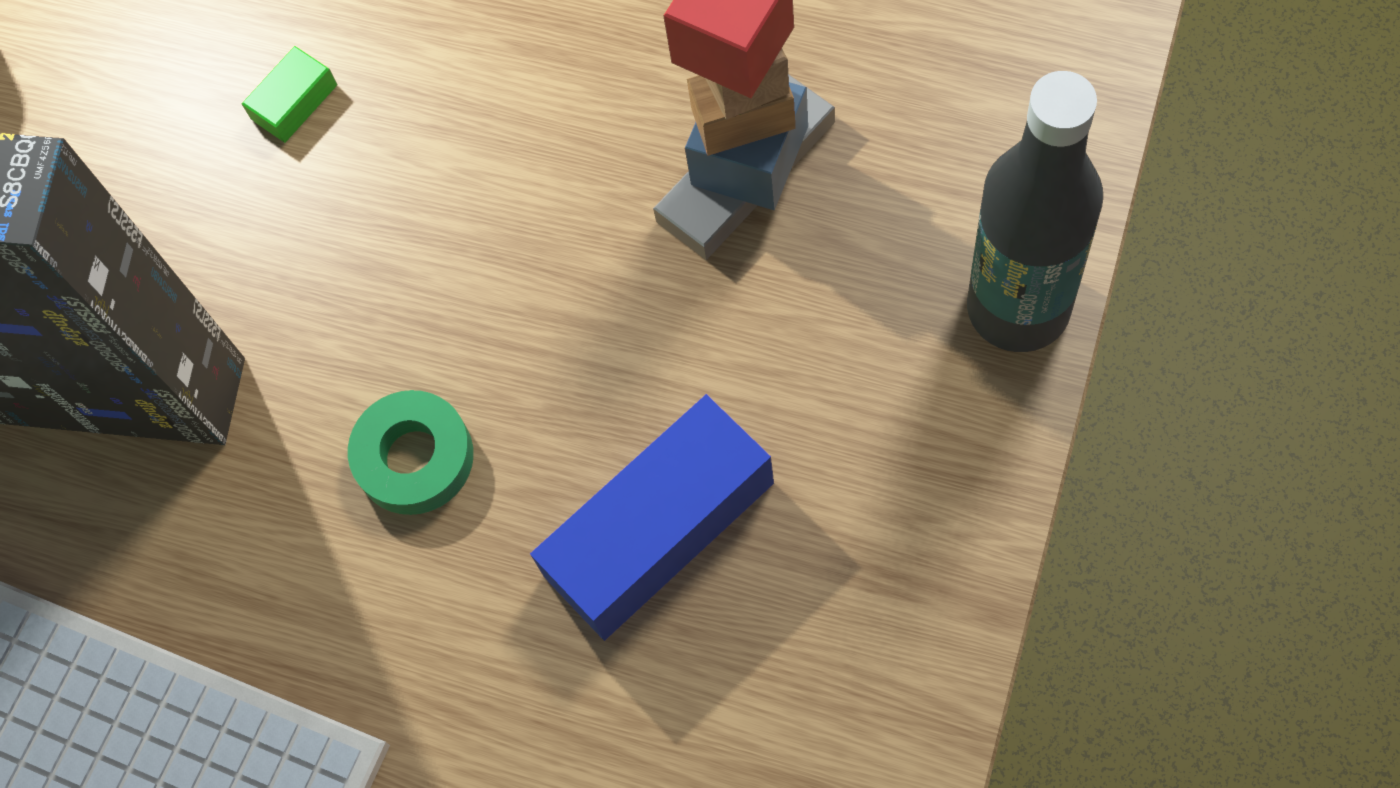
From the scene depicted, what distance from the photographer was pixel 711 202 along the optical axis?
41.58 inches

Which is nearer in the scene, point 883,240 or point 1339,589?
point 883,240

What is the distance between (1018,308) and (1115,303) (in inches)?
37.49

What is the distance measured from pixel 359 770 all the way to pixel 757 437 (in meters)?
0.284

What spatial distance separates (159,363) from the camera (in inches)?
37.17

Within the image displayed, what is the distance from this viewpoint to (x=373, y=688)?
0.988 m

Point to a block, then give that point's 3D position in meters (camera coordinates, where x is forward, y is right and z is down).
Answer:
[654,516], at (0.962, -0.024, 0.065)

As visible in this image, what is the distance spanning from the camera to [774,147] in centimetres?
101.3

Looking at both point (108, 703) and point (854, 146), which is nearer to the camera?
point (108, 703)

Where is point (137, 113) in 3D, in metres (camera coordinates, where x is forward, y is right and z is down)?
(1.132, -0.353, -0.176)

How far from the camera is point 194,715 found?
976 millimetres

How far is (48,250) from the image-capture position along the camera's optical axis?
0.814m

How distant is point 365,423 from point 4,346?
197 millimetres

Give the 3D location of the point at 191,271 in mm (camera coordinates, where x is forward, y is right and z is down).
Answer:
(1089, -307, -74)

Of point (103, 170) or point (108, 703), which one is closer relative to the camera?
point (108, 703)

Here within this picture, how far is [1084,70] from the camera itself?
1.091m

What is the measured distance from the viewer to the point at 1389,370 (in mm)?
1838

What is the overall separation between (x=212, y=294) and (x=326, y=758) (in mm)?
297
